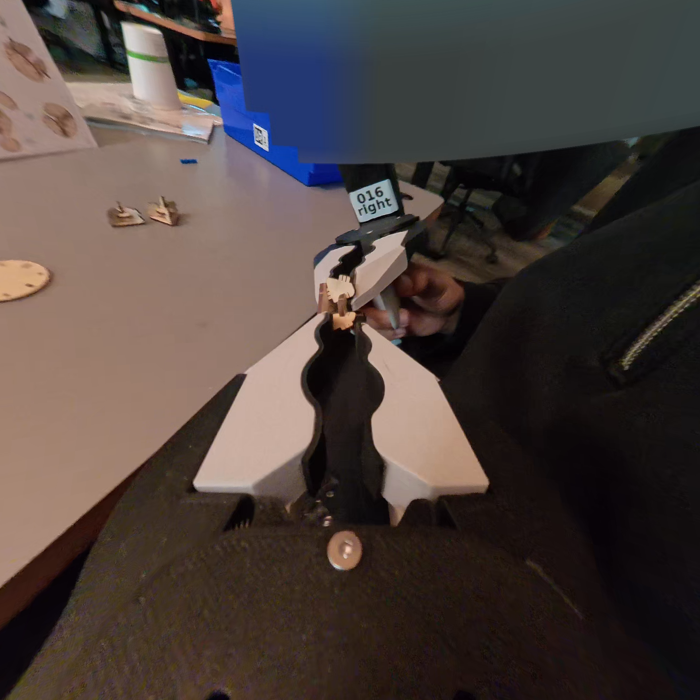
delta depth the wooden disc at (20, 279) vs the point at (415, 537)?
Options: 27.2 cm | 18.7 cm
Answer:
18.7 cm
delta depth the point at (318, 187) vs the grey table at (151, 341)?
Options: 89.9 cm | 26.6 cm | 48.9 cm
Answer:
26.6 cm
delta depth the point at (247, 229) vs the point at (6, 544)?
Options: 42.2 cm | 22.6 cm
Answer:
22.6 cm
